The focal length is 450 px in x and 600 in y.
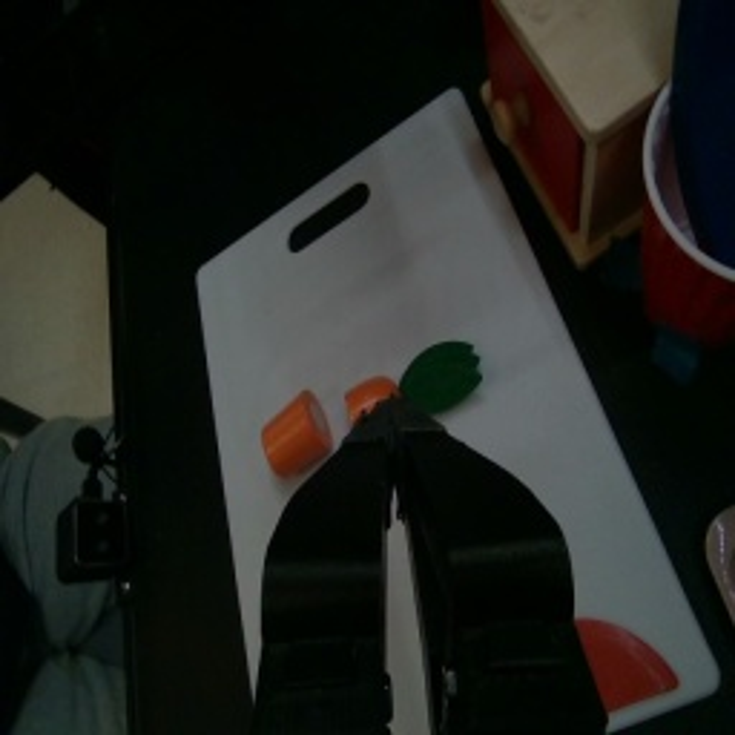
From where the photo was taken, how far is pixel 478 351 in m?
0.306

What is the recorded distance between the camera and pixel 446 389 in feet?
1.005

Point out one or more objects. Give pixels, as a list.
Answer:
- white cutting board (432, 233)
